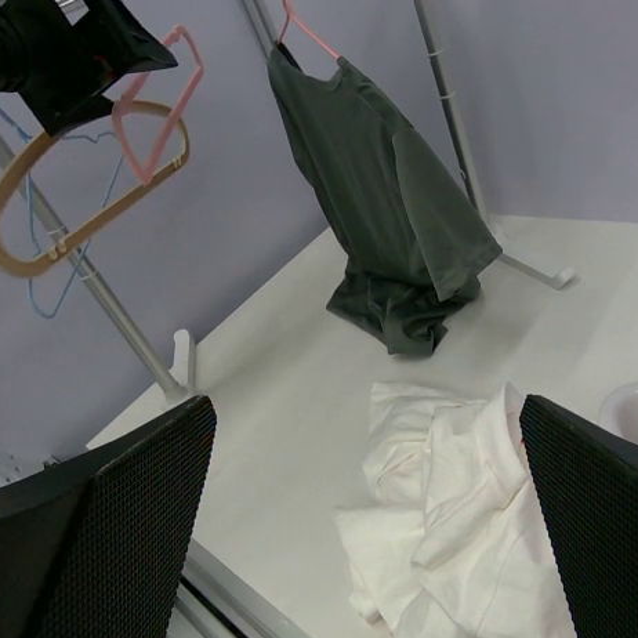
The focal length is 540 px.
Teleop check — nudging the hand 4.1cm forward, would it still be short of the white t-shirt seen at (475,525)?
Yes

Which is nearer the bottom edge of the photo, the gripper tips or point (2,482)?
Point (2,482)

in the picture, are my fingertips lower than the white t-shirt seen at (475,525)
No

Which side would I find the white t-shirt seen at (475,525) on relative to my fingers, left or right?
right

